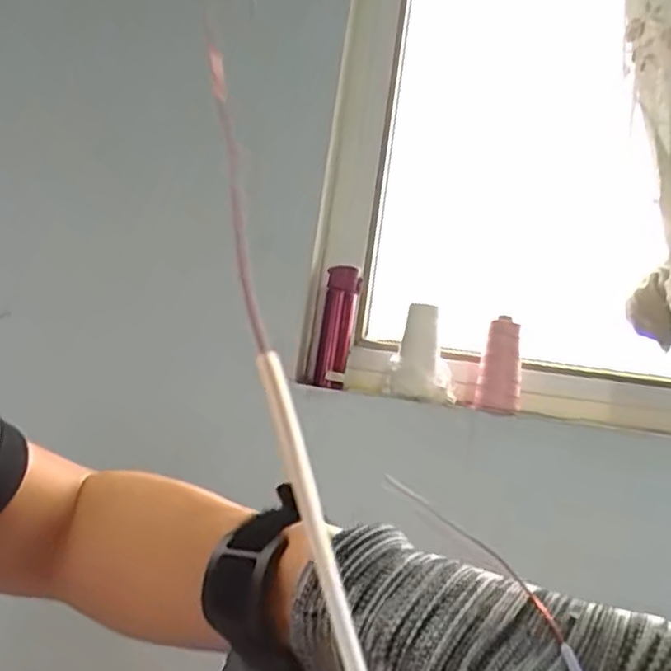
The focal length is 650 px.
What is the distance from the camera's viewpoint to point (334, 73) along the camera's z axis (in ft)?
3.445

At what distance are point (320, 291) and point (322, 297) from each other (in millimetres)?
12

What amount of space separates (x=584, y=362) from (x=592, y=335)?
5.5 cm

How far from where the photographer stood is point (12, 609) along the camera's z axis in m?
1.191

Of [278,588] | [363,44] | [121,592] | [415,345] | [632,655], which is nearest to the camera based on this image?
[632,655]

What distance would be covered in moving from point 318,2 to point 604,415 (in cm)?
86.9

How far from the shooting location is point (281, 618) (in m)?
0.218

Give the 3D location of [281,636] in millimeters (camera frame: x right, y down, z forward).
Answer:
(-18, 101, 218)

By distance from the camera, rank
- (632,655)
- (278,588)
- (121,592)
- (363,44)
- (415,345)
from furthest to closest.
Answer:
(415,345)
(363,44)
(121,592)
(278,588)
(632,655)

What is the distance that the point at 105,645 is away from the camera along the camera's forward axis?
118.5 centimetres

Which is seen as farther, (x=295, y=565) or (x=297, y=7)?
(x=297, y=7)

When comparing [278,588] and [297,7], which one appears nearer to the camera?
[278,588]

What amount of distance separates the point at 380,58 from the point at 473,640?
95.8 cm

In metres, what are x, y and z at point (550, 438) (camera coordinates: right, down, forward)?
(0.369, 0.178, 1.125)

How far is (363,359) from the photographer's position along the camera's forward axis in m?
1.164

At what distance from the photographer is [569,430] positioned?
111.3 centimetres

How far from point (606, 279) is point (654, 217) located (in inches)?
4.94

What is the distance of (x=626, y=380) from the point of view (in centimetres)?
119.2

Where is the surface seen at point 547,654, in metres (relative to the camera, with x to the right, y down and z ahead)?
(0.053, 0.080, 0.164)

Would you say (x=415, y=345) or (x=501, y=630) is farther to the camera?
(x=415, y=345)

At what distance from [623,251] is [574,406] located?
0.954 feet

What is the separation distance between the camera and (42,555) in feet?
1.025

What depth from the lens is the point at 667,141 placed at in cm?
100.2
